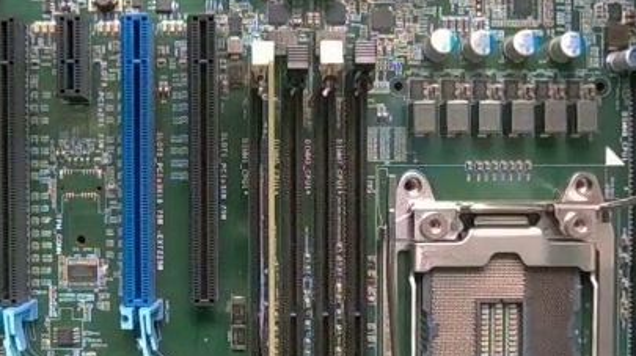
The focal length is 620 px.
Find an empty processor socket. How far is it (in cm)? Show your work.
Pixel: (500, 330)
Endpoints: (382, 327), (613, 329)
Span in the image = sqrt((613 - 382)^2 + (329 - 327)^2) = 231 px
True span: about 7.5 cm
Distance = focal length * true span / span in the image = 620 * 7.5 / 231 = 20.1 cm
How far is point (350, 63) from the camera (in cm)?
19.6
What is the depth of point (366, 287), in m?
0.198
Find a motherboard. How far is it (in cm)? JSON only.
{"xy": [90, 173], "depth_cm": 19.9}
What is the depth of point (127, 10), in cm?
19.9
